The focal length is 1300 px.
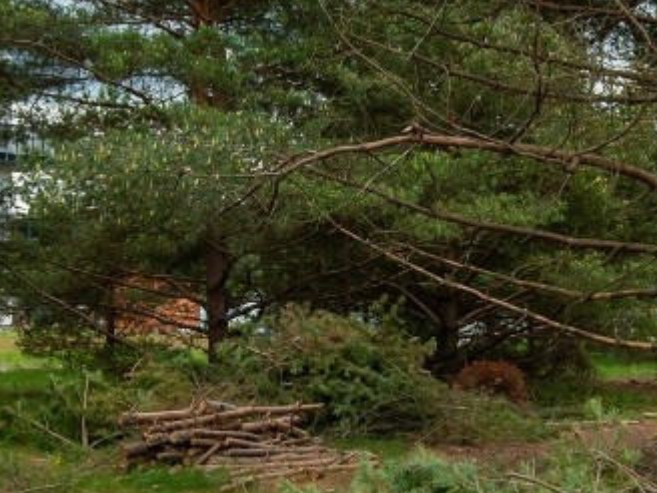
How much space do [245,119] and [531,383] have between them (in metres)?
7.18

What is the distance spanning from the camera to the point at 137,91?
16.4m

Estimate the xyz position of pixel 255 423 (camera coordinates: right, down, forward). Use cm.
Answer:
(-68, 165, 1211)

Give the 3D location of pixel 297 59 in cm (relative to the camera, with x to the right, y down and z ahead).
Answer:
(-35, -218, 1545)

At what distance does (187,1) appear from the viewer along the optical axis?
55.2 ft

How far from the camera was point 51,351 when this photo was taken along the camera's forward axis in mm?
17017

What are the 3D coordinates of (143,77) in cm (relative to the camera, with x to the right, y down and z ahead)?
(-225, -206, 1631)

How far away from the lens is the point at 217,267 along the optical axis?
16511mm

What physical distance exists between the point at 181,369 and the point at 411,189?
3.10 m

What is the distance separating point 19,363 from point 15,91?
10.7m

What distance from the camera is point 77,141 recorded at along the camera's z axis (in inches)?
575

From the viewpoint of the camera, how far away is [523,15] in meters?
8.93

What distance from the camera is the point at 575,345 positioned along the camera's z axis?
18664 millimetres

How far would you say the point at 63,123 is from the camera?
16984 mm

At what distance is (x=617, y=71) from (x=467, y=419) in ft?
23.4

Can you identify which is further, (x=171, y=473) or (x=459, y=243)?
(x=459, y=243)

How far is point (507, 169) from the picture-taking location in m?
16.2

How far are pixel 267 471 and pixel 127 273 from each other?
19.9 ft

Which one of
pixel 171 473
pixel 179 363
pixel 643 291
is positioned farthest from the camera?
pixel 179 363

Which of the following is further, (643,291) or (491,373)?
(491,373)

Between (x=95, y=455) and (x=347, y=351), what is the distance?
311cm

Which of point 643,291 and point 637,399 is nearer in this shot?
point 643,291

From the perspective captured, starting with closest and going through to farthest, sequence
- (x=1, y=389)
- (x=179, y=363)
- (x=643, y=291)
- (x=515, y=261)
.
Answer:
(x=643, y=291), (x=179, y=363), (x=515, y=261), (x=1, y=389)
